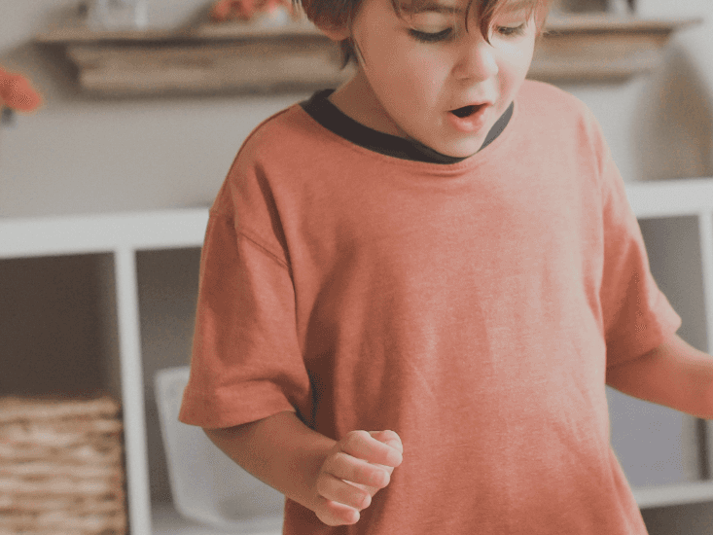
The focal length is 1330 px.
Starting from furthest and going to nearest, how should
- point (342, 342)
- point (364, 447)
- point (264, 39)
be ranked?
point (264, 39), point (342, 342), point (364, 447)

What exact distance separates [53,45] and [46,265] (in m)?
0.32

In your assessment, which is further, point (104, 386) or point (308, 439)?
point (104, 386)

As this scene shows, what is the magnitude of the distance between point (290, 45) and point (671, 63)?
2.01ft

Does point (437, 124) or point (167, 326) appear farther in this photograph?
point (167, 326)

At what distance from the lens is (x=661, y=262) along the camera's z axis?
187cm

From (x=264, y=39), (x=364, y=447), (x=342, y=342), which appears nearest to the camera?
(x=364, y=447)

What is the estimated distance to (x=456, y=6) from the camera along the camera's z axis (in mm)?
667

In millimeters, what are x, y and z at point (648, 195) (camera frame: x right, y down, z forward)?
(377, -95, 1702)

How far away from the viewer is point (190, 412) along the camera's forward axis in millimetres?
738

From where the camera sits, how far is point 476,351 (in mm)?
749

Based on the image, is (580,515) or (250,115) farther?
(250,115)

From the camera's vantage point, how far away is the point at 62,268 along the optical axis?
203cm

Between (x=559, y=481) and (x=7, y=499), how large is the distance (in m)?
1.07

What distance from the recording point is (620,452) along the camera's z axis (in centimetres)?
174

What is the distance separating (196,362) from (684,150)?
1521 mm

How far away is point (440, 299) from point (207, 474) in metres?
1.10

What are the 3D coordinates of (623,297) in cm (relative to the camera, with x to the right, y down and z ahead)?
(17, 2, 83)

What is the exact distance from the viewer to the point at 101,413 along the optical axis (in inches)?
67.0

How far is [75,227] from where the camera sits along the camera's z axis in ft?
5.51

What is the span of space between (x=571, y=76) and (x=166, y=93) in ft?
2.00

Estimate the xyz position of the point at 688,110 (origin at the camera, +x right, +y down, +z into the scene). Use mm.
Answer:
(535, -256, 2116)

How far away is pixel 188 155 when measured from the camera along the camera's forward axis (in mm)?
2054
